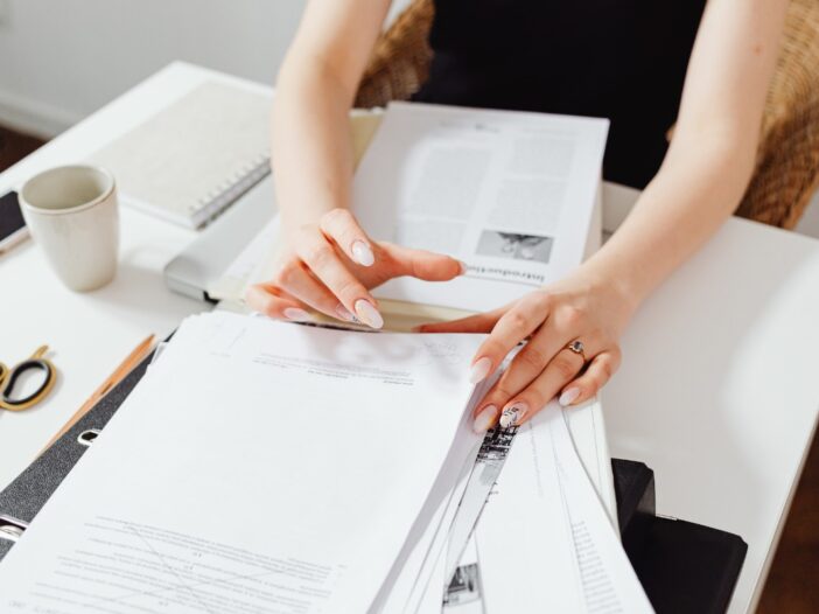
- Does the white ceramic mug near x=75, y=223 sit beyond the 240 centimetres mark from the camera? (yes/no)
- No.
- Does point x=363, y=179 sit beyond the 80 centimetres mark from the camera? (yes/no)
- Yes.
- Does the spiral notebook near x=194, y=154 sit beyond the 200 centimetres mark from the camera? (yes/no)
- No.
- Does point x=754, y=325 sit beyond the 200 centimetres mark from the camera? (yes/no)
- No.
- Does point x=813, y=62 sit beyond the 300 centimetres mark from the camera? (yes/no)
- No.
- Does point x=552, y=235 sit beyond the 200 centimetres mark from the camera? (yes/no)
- No.
